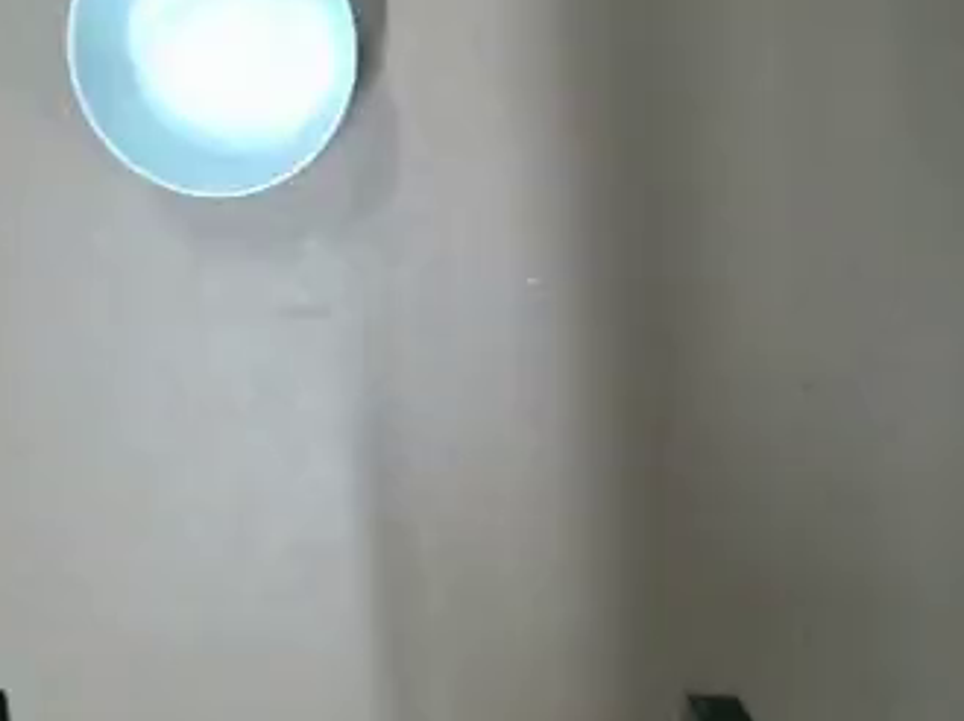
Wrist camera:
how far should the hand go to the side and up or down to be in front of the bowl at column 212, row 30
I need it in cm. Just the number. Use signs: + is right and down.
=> -8.8, -14.3
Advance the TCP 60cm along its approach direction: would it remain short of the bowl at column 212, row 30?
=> no
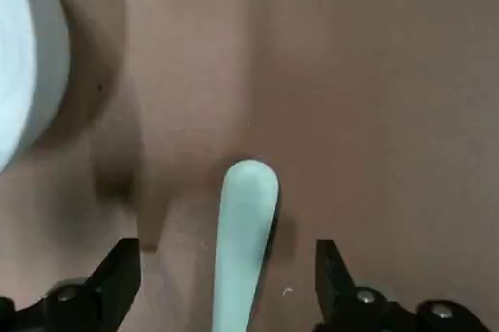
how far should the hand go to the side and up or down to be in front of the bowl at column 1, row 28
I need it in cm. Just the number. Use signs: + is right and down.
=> -8.9, -9.0
